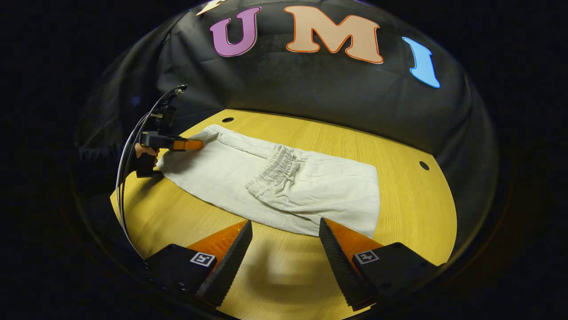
The camera sees the spot at pixel (293, 142) at a depth of 45.6 cm.
The pale cream cotton trousers seen at (284, 186) and the spot at pixel (348, 192) sit about 13.2 cm from each other.
The camera's distance to the gathered elastic waist seen at (272, 171) comes out to 28.5 cm.
The distance of the gathered elastic waist seen at (272, 171) from the spot at pixel (293, 142) is about 20.3 cm.
Between the spot at pixel (199, 167) and the pale cream cotton trousers seen at (284, 186), the one more in the foreground is the pale cream cotton trousers seen at (284, 186).
The spot at pixel (298, 205) sits 24.0 cm from the camera.
The distance from the spot at pixel (199, 167) to the spot at pixel (298, 205) is 29.4 cm.
